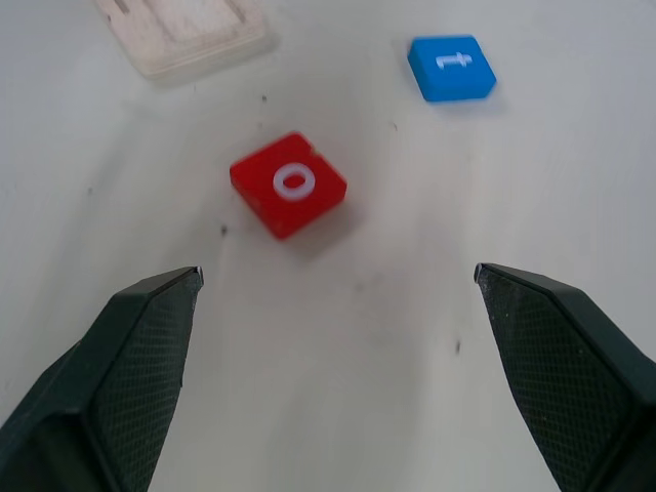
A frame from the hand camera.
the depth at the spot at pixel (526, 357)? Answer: 8.1 centimetres
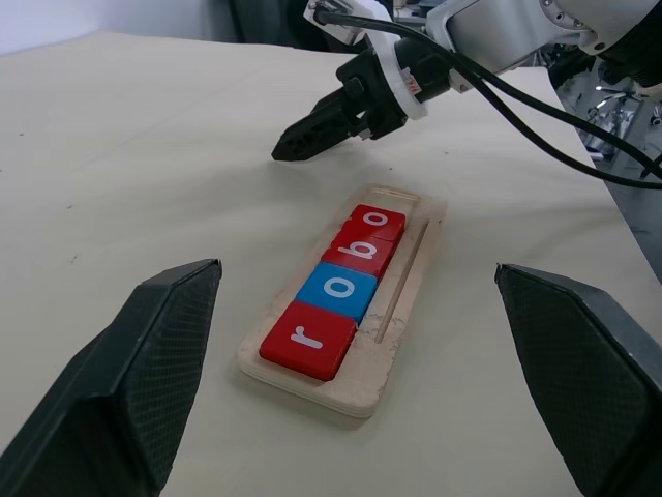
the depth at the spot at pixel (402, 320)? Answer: 19.9 centimetres
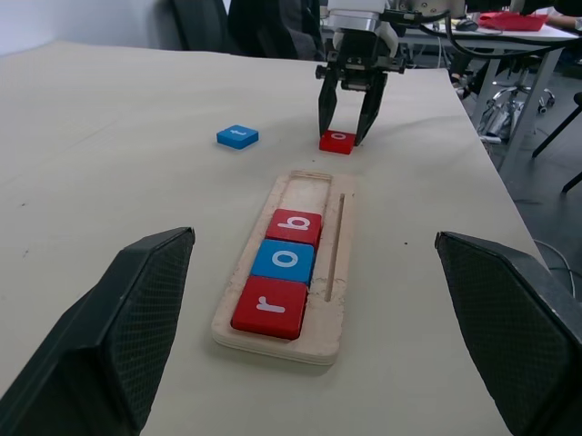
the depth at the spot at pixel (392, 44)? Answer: 33.0 centimetres
